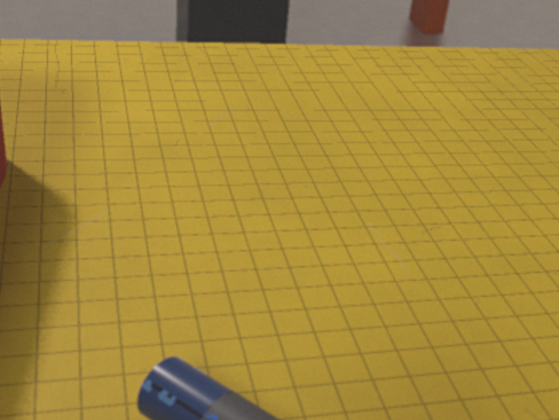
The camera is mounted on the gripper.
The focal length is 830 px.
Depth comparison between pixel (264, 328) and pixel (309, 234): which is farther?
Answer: Pixel (309, 234)
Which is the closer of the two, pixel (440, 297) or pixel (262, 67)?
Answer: Pixel (440, 297)
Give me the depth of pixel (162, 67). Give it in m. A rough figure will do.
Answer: Roughly 0.35m
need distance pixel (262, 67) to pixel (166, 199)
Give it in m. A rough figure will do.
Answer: Roughly 0.12m
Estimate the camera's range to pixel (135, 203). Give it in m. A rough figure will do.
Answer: Roughly 0.26m
